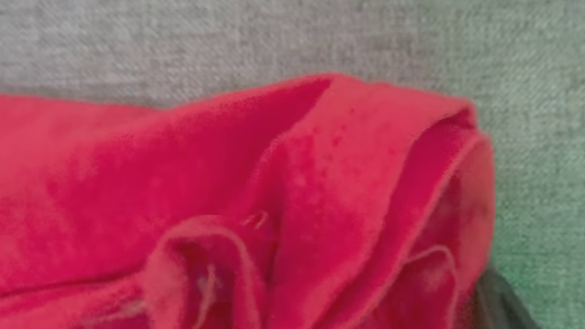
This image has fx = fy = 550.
Let me know the depth of the point at (187, 78). (in cm) Return JSON.
=> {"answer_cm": 10}
Depth estimate for the point at (501, 24), please. (in cm) Return JSON.
=> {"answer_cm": 9}
Looking at this photo, what's the depth of the point at (499, 255)? (in cm) Return JSON.
=> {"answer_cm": 9}
Estimate the camera's range to the point at (355, 147). (in cm) Return JSON.
=> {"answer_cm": 8}
I want to know how far the point at (270, 127) is from the camera. (in cm) Return JSON.
=> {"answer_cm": 9}
In this picture, how far from the camera is the point at (286, 39)? (in cm) Return JSON.
=> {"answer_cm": 10}
What's the length of the vector from the point at (286, 39) to the point at (501, 24)? (in cm) Return JSON.
=> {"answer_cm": 4}
Let me check the distance from the point at (161, 231) to the point at (187, 78). (in cm) Return JSON.
=> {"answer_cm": 3}
